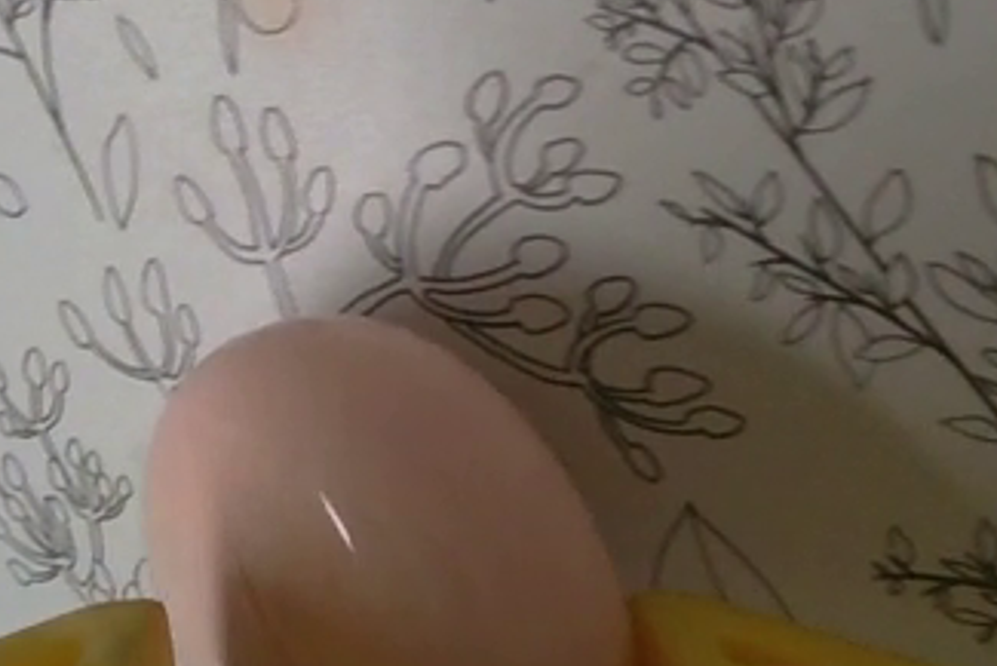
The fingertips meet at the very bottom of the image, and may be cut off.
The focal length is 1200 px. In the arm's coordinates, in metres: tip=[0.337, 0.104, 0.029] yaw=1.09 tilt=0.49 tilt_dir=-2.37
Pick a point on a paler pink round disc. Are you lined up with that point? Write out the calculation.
Paler pink round disc: at (391, 612)
Going straight down, the gripper lands at: (398, 652)
Error right in the image ~ 0.004 m
Error up in the image ~ 0.010 m
Image right, in the arm's axes = (cos(yaw), sin(yaw)) = (cos(1.09), sin(1.09)) = (0.462, 0.887)
Image up, in the arm's axes = (-sin(yaw), cos(yaw)) = (-0.887, 0.462)
Move = error right * image right + error up * image up = 0.004 * (0.462, 0.887) + 0.010 * (-0.887, 0.462) = (-0.007, 0.008) m
Target = tip + move = (0.337, 0.104) + (-0.007, 0.008) = (0.330, 0.112) m
Length of the move = sqrt((-0.007)**2 + 0.008**2) = 0.011 m
Lined up (within 0.02 m)? 0.011 < 0.02, so yes
